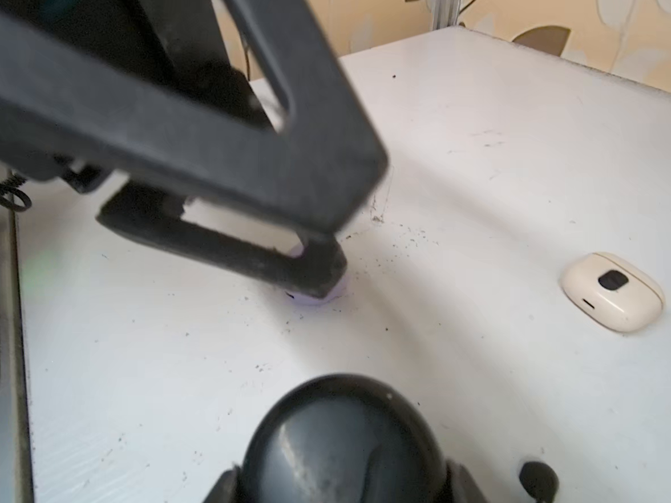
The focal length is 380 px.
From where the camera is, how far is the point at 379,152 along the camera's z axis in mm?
57

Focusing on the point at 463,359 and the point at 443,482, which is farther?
the point at 463,359

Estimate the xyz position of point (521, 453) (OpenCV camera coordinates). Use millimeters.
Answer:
(96, 97, 190)

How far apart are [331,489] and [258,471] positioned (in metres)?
0.017

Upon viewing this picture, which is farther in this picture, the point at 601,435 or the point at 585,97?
the point at 585,97

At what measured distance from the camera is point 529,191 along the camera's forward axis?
35.0 centimetres

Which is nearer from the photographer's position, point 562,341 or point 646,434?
point 646,434

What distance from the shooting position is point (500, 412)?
206 millimetres

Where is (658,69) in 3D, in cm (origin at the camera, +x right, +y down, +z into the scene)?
(42.8, -22.5, 51.3)

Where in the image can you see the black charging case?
(343, 497)

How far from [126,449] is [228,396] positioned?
57mm

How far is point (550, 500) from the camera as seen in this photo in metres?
0.165

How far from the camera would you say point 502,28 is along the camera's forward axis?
0.680 meters

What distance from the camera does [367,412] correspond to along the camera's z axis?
3.37 inches

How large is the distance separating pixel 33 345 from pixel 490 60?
63.2 cm

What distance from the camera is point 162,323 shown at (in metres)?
0.261

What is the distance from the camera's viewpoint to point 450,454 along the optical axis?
19.2 centimetres

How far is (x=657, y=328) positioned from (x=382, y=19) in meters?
0.646
